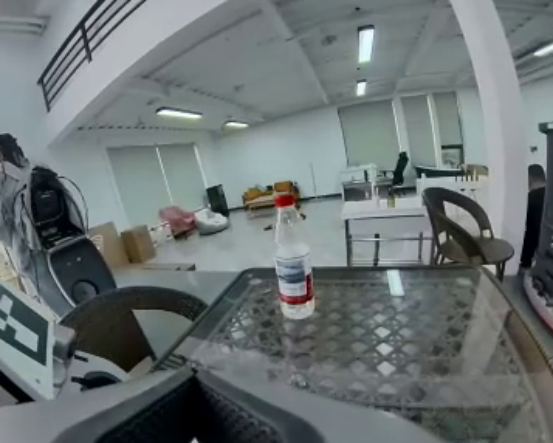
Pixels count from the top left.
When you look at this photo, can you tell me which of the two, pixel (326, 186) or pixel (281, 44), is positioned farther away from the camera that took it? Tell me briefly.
The more distant is pixel (326, 186).
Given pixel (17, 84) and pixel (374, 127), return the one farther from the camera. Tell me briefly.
Pixel (374, 127) is the farther one.
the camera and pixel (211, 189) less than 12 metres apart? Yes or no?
Yes.
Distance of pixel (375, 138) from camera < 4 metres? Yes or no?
No.
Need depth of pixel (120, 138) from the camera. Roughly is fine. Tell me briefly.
It's roughly 3.9 metres from the lens.
